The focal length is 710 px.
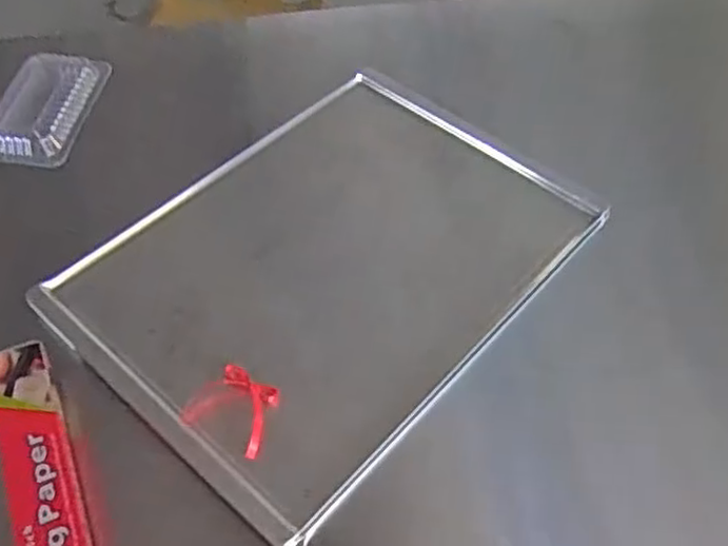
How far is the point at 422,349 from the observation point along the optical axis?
2.081 feet

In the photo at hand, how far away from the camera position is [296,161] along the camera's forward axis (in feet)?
2.432

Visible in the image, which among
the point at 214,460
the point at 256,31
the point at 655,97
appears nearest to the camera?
the point at 214,460

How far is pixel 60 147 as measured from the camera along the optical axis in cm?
77.5

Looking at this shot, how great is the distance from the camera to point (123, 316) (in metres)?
0.628

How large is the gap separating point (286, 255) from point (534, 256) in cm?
24.1

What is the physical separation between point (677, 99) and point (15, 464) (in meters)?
0.976

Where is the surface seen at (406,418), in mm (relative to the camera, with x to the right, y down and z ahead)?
(34, 117, 573)

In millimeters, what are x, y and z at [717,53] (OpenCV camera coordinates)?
(507, -314, 1023)

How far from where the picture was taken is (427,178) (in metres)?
0.745

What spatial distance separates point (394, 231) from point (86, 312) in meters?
0.296

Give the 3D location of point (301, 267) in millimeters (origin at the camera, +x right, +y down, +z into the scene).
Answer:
(-59, -5, 680)

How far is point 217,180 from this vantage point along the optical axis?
2.377ft

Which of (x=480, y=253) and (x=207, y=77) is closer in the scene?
(x=480, y=253)

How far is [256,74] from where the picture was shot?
81.8 centimetres

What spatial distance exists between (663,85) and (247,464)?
0.835m

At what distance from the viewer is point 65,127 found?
78.5 cm

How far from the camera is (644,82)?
1.038 metres

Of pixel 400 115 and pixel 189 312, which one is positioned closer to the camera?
pixel 189 312

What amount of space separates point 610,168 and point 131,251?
0.604 m

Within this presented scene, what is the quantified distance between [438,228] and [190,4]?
113.5 centimetres

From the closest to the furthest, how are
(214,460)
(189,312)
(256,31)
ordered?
(214,460)
(189,312)
(256,31)

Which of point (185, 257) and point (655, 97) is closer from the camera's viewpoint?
point (185, 257)
